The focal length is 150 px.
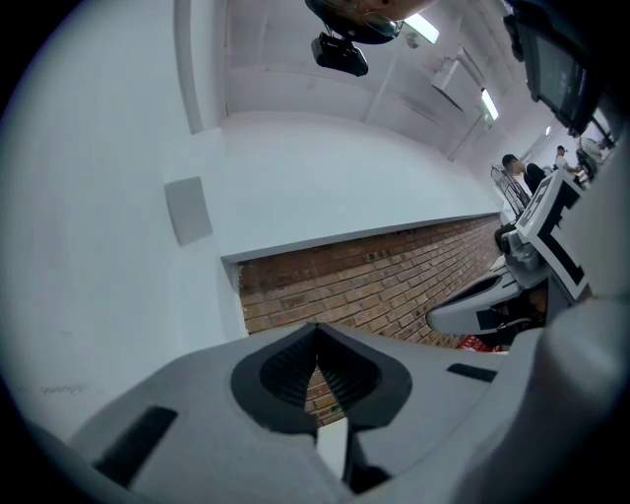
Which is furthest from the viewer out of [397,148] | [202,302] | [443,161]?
[443,161]

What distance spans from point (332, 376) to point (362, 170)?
1.178 meters

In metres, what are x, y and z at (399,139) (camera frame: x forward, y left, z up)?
(1.719, -1.237, 1.667)

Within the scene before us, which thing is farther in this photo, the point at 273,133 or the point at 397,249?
the point at 273,133

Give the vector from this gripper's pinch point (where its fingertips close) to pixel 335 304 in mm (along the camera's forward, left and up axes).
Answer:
(579, -86, -203)

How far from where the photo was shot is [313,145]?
1024mm

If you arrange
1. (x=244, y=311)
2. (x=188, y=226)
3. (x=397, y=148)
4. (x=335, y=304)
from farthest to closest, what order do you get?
(x=397, y=148)
(x=335, y=304)
(x=244, y=311)
(x=188, y=226)

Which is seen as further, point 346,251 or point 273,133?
point 273,133

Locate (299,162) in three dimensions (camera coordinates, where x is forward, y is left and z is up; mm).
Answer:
(872, 102, 572)

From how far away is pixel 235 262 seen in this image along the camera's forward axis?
24.02 inches

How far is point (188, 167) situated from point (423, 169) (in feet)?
6.820

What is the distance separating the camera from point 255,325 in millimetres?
577

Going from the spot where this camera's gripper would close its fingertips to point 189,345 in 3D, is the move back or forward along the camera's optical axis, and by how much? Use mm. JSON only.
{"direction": "forward", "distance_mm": 216}

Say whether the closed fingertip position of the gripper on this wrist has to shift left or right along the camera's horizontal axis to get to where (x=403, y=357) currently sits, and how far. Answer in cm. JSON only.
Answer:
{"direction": "right", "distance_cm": 3.4}

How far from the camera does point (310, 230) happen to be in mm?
658

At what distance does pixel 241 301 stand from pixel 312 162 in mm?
917

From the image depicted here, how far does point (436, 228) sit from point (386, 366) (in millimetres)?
1567

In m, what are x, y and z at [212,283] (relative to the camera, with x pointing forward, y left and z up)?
(0.430, 0.343, -0.105)

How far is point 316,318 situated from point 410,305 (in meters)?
0.571

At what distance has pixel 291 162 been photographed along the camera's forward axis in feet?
2.805

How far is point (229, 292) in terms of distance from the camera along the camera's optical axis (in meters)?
0.543

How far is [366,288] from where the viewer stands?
756mm

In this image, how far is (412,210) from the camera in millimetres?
918

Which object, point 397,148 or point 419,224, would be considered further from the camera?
point 397,148

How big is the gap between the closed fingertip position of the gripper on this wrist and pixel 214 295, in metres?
0.461

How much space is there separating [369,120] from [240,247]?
244.6 cm

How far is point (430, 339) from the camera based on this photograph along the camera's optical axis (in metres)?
0.684
